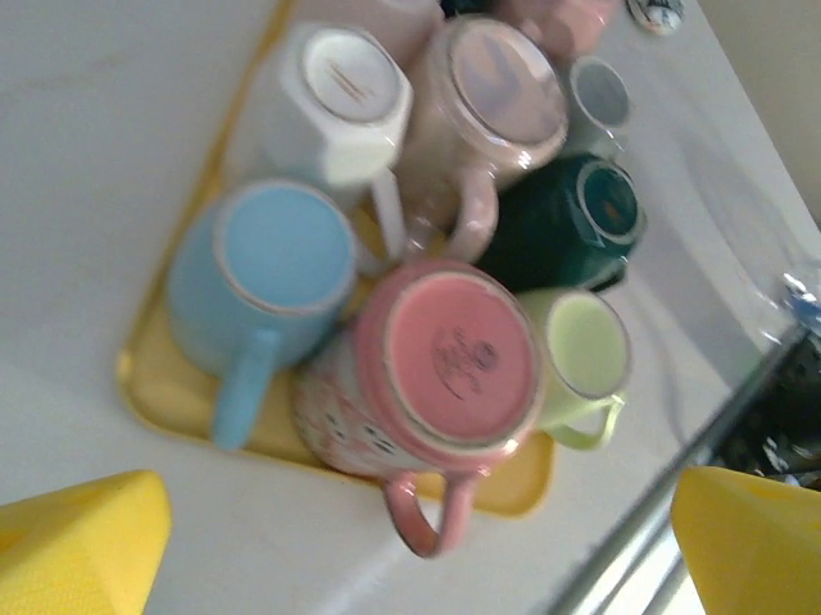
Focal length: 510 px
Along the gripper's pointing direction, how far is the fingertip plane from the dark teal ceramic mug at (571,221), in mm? Approximately 188 mm.
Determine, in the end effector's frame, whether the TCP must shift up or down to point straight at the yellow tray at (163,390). Down.
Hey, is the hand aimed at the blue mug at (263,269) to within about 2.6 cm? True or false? False.
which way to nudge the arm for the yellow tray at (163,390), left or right Left.
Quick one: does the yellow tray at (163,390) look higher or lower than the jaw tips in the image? Higher.
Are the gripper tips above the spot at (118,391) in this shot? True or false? False.
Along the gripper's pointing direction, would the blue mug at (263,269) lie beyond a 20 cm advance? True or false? False.
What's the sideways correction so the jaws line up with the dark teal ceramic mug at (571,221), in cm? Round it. 8 cm right.
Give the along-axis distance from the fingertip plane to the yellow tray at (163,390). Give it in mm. Approximately 142 mm.
